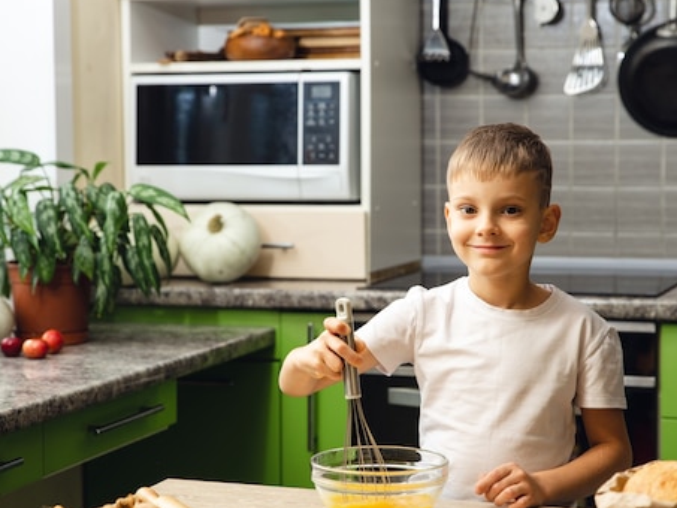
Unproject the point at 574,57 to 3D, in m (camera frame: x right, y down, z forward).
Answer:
(0.63, -0.53, 3.31)

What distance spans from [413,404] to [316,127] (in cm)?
73

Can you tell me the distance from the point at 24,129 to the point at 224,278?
23.3 inches

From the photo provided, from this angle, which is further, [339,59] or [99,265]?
[339,59]

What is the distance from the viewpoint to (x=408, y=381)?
8.90 ft

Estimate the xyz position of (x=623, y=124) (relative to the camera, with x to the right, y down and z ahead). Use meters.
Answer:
(0.76, -0.34, 3.29)

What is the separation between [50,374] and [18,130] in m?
0.90

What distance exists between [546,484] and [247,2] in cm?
208

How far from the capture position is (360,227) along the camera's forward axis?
3.00m

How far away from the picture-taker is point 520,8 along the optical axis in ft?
10.9

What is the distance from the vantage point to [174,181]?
10.2 feet

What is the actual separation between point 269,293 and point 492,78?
100 cm

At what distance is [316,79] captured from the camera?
299 centimetres

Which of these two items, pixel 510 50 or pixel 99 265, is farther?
pixel 510 50

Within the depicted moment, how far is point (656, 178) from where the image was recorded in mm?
3293

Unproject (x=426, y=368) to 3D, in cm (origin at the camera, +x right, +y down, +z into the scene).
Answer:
(12, 16, 169)

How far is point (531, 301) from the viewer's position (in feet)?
5.53

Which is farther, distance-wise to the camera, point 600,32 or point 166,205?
point 600,32

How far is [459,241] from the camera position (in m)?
1.57

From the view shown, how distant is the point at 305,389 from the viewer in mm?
1553

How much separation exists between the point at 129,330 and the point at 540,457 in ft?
4.57
